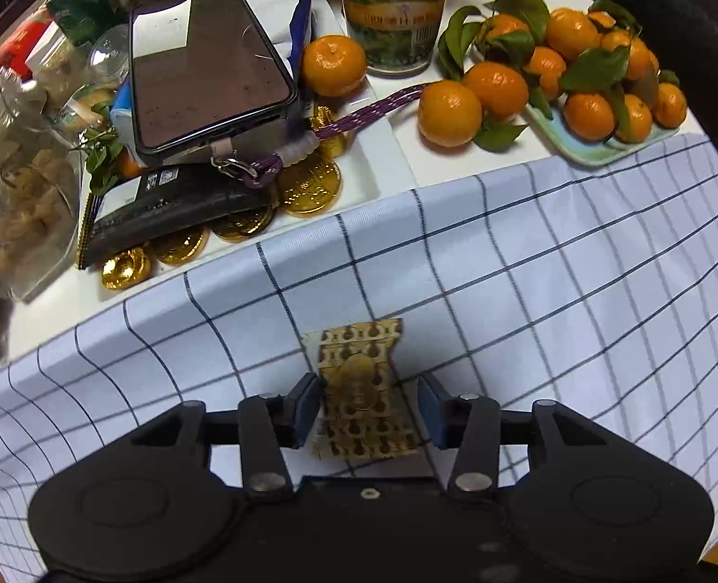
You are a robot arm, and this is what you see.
Prompt: Taking depth into account, what's the distance between the dark blue grid @ (528, 315) and the spot at (85, 433)?
Response: 30.1 centimetres.

Prompt: Is it the case that the spot at (83, 414) is closer to the camera than the spot at (146, 46)?
Response: No.

Prompt: Tell me how far into the scene the dark blue grid @ (528, 315) sits, measured from the camera.
Response: 18.2 centimetres.

Prompt: What's the z-distance of the spot at (85, 433) from the camera?
Response: 17.5 centimetres.

Prompt: How far away from the viewer does the spot at (184, 370) sit?
Response: 18.0 centimetres.

Prompt: How far is the spot at (448, 458) from the spot at (83, 414)?
Response: 23.7 centimetres.

Prompt: How far is the spot at (477, 313) from where the picture was taken?
Response: 18.5 centimetres.

Prompt: how far away is the spot at (448, 458) from the camera in this shot
Response: 16.8 centimetres.

